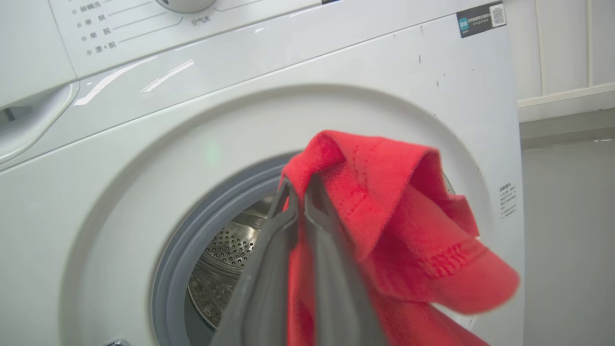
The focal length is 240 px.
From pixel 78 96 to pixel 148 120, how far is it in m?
0.05

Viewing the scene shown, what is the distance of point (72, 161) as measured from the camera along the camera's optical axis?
0.583 ft

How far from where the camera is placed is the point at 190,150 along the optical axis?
20.9cm

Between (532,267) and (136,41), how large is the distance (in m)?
1.03

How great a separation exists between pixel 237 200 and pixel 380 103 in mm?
168

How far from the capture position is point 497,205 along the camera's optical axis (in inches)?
11.42

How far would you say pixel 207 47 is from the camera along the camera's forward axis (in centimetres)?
18.4

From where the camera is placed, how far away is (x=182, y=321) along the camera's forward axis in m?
0.24

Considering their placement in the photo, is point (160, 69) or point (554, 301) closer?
point (160, 69)

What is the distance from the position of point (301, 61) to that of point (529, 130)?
1783 millimetres

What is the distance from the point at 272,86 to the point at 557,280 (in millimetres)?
926

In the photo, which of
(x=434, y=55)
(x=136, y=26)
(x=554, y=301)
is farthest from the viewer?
(x=554, y=301)

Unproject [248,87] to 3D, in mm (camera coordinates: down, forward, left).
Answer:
(-66, 195, 48)

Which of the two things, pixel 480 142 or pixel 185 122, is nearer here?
pixel 185 122

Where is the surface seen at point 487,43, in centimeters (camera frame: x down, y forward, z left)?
(-12.9, 23.7, -18.8)

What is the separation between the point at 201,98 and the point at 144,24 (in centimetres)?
6.6

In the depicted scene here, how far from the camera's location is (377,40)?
211 mm

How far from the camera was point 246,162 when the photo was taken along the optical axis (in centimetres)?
22.3

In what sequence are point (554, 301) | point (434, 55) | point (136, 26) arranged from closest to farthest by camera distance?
point (136, 26) → point (434, 55) → point (554, 301)

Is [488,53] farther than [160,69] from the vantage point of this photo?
Yes

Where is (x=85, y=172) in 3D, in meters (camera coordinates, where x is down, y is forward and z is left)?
(0.004, 0.181, 0.173)

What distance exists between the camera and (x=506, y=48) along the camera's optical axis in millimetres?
244

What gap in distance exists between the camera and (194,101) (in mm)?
189
